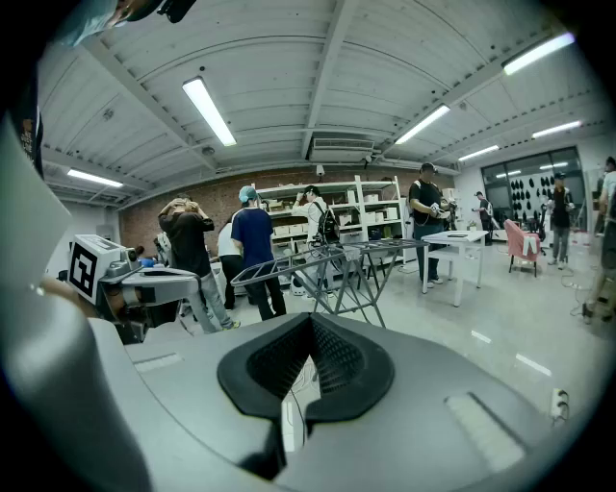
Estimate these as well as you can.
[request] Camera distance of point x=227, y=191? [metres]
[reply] 2.874 m
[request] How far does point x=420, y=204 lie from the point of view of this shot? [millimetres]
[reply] 1576 mm
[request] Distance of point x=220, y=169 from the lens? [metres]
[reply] 2.702 m
